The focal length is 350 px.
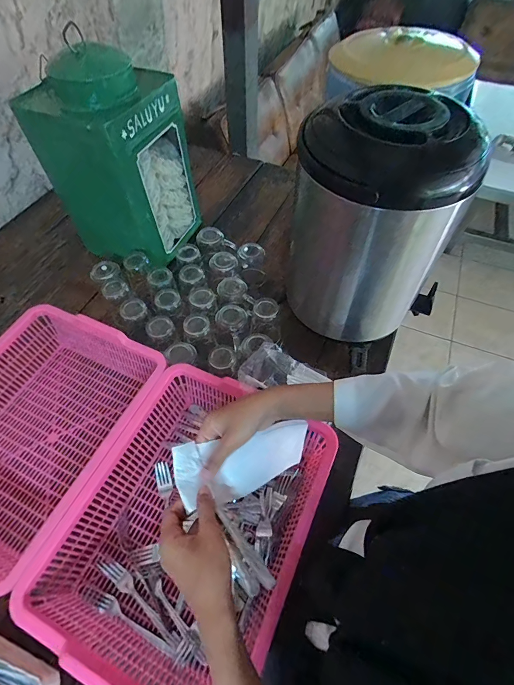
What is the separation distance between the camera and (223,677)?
27.7 centimetres

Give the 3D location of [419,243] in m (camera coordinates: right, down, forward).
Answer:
(0.222, -0.135, 0.473)

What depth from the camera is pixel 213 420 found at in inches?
16.63

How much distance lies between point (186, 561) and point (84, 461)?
1.197 feet

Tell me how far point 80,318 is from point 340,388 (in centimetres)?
48.3

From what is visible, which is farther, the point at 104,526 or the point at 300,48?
the point at 300,48

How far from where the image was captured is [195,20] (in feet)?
4.473

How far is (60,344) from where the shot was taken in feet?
2.369

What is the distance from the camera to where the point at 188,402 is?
26.03 inches

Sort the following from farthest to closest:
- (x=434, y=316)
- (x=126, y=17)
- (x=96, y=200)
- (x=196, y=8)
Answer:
(x=434, y=316)
(x=196, y=8)
(x=126, y=17)
(x=96, y=200)

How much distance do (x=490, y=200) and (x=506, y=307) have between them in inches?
21.72

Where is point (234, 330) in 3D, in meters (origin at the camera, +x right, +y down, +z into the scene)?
(-0.045, -0.024, 0.688)

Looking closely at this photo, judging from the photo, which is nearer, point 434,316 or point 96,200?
point 96,200

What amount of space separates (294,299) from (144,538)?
0.467 meters

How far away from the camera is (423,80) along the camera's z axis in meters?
0.733

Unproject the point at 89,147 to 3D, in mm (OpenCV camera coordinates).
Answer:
(-308, -359, 641)

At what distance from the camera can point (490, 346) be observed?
1593 millimetres

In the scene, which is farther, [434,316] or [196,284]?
[434,316]

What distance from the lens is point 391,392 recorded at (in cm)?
41.0

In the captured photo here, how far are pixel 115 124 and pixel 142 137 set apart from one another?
0.056m

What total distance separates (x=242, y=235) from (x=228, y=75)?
485 millimetres

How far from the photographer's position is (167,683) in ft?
1.361

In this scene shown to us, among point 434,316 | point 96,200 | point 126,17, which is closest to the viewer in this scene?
point 96,200
